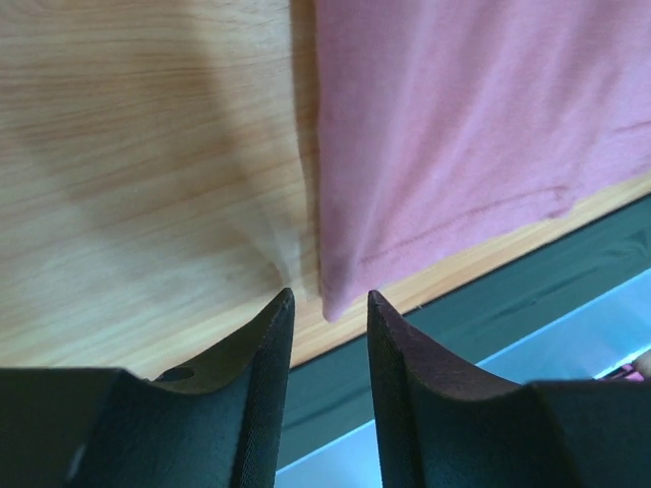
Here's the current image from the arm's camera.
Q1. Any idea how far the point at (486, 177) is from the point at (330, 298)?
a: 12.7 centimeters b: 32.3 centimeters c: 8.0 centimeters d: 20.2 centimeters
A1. c

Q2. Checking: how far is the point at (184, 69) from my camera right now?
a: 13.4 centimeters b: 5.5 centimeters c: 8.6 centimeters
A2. c

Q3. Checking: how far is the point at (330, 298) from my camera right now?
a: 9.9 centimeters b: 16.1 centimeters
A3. b

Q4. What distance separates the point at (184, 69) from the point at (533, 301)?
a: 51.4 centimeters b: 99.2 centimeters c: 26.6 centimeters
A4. c

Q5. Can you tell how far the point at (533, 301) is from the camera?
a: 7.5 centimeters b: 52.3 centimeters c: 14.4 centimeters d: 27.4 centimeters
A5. d

